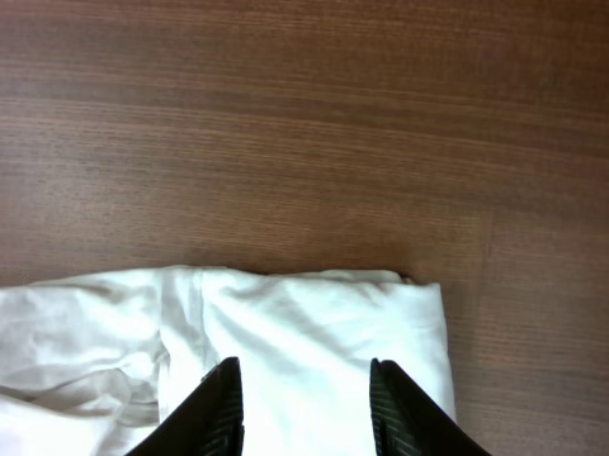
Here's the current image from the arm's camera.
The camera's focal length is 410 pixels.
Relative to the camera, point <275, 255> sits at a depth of 274 millimetres.
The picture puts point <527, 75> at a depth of 260 millimetres.
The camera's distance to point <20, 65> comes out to 278 millimetres.
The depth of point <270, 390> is 276 millimetres.
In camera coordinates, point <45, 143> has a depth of 280 millimetres.
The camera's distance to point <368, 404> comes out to 272 millimetres.
